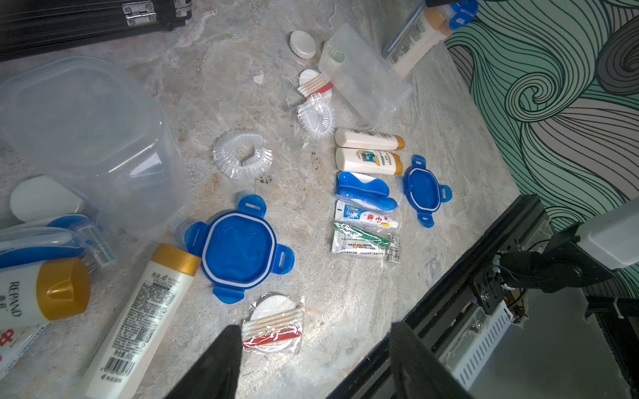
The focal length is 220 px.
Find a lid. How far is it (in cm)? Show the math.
Pixel: (63, 286)
Opposite edges: (60, 259), (66, 317)
Span in the image = √((66 - 60)² + (317 - 259)²) = 58 px
Actual span ≈ 4.1 cm
Depth = focal length × actual span / span in the image = 220 × 4.1 / 58 = 15.6 cm
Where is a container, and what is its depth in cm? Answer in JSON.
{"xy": [85, 123], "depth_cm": 11.8}
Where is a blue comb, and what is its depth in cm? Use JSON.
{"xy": [360, 182], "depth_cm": 35.7}
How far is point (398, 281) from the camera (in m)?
0.35
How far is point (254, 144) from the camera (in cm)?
29.3
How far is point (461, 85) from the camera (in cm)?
59.0
